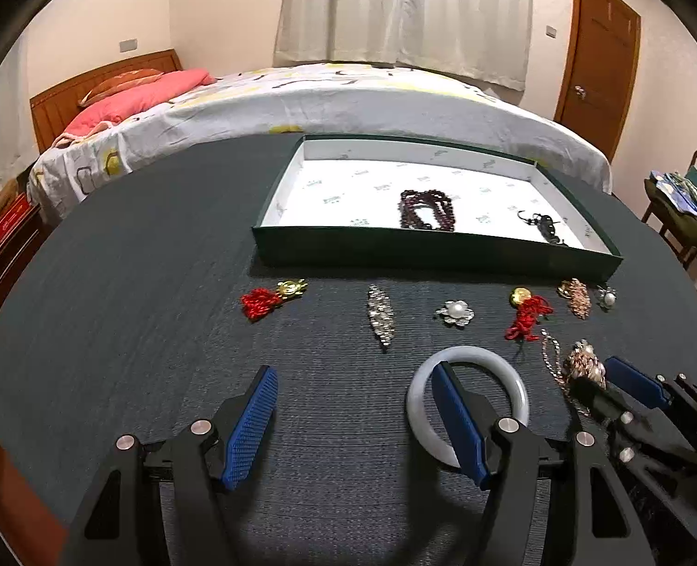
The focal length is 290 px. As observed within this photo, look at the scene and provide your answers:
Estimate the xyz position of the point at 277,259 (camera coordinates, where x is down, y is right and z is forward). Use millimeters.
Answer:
(-17, -50, 198)

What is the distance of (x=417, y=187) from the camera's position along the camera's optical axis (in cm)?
29.4

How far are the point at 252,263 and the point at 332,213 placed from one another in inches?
3.39

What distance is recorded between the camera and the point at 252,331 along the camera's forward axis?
0.540 feet

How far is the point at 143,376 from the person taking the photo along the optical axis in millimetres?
138

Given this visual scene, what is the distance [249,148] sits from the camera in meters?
0.44

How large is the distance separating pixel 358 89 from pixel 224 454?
623 mm

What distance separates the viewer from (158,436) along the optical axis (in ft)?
0.37

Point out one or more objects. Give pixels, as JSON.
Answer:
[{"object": "jade bangle", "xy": [418, 398]}]

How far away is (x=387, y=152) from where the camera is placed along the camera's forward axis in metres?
0.33

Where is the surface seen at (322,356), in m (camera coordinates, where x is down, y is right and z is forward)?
(0.041, -0.015, 0.154)

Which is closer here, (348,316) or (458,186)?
(348,316)

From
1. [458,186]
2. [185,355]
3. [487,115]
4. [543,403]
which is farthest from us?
[487,115]

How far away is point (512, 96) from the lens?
4.797 feet

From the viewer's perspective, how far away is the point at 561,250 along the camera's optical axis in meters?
0.18

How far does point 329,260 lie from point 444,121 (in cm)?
49.2

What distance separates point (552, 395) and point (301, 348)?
157mm

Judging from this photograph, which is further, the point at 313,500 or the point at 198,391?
the point at 198,391
